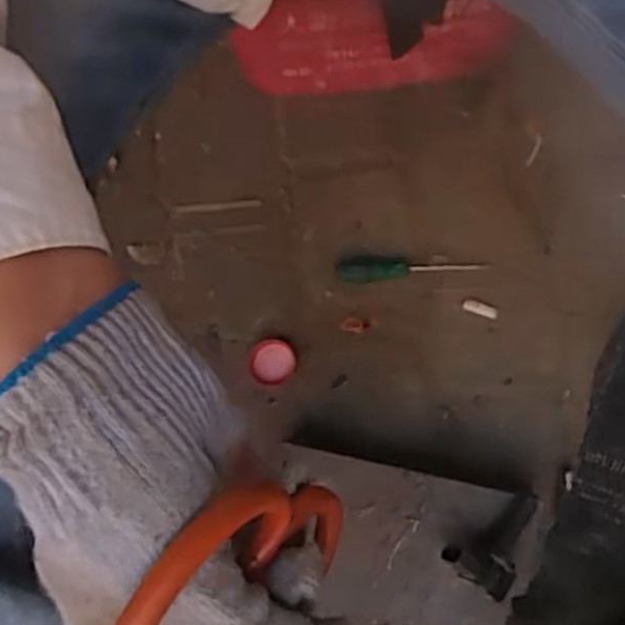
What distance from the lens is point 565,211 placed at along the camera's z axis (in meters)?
0.721

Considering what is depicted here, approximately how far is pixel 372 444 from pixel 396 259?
174 mm

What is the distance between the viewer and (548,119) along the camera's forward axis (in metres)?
0.737

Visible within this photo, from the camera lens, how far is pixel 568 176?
2.375ft

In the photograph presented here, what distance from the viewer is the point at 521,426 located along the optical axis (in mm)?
695

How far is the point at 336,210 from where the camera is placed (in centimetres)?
75.6

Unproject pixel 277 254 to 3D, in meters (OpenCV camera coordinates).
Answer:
(-0.028, -0.057, 0.738)

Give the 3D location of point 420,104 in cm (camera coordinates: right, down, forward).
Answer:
(11.3, -21.3, 77.0)

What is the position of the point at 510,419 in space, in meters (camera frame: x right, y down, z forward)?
(0.184, 0.095, 0.697)

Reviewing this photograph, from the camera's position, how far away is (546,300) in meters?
0.712

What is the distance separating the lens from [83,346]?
0.236 meters

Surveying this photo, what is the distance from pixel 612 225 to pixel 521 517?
289mm

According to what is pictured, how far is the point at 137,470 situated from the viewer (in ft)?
0.742

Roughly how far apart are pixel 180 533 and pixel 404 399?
0.499 m

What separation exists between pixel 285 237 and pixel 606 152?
32.2 centimetres

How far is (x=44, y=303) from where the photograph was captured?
0.242 m
